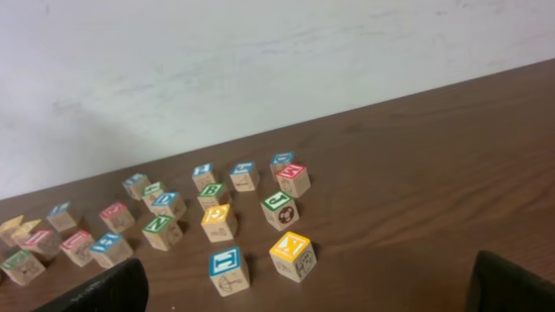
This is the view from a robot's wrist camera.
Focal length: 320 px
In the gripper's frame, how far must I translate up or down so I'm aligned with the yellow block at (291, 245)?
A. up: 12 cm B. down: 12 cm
B.
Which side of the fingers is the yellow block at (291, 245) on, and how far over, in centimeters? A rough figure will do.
left: 1 cm
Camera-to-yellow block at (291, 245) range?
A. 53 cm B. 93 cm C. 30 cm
C.
